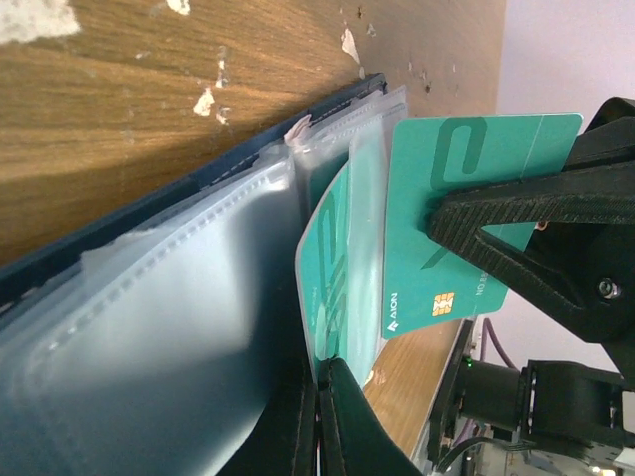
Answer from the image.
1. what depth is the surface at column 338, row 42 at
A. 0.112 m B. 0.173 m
A
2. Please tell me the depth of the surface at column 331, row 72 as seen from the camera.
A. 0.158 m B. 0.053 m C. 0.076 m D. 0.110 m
D
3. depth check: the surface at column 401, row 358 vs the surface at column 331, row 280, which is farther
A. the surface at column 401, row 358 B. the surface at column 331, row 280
A
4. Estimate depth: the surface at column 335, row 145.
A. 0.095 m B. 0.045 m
A
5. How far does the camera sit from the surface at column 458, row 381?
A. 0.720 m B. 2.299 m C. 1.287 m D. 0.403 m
D
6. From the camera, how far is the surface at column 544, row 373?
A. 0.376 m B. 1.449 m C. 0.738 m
A
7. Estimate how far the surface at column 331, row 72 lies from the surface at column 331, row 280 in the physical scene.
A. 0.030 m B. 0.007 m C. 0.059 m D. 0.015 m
C
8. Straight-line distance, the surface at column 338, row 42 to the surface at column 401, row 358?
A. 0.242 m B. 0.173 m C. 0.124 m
B
